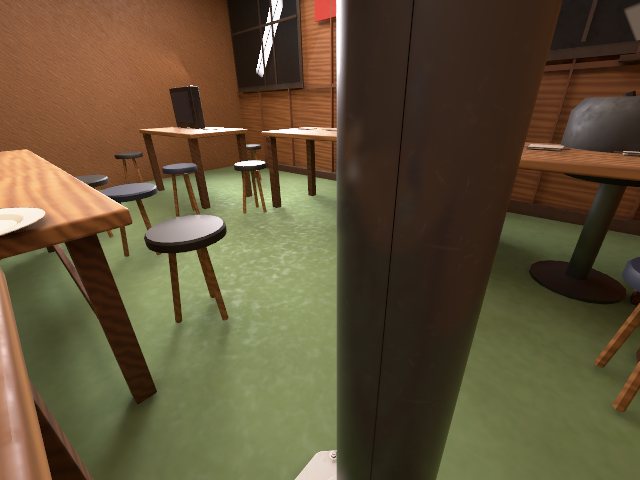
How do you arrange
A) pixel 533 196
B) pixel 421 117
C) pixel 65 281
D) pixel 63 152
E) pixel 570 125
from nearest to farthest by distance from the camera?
pixel 421 117 < pixel 570 125 < pixel 65 281 < pixel 533 196 < pixel 63 152

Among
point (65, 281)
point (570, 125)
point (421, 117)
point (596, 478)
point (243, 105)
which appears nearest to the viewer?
point (421, 117)

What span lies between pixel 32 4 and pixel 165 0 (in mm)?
1479

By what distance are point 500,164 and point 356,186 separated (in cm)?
9.9

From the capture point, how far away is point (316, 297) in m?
1.622

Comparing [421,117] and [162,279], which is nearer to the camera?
[421,117]

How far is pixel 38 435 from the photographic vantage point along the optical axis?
0.683 ft

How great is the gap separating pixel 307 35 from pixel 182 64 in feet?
6.385

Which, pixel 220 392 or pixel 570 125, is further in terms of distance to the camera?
pixel 570 125

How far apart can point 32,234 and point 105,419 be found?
74.2 centimetres

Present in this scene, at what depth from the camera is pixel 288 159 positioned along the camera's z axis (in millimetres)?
4734

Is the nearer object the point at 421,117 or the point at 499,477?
the point at 421,117

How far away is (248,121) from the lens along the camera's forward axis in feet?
16.719

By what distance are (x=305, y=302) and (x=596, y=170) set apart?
134.9cm

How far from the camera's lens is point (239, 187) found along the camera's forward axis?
3.882 metres

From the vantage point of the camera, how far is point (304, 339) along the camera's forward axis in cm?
133.3

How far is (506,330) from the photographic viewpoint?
1.354m

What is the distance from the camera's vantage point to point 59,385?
44.92 inches

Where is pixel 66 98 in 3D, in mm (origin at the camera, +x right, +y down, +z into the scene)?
(-3026, -1689, 3446)

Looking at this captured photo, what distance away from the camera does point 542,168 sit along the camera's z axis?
115.3 centimetres

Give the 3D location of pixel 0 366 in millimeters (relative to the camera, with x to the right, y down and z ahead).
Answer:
(-251, 100, 227)

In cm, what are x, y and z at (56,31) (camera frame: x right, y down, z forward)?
(-295.9, -234.2, 324.2)

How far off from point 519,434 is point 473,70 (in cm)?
119.3
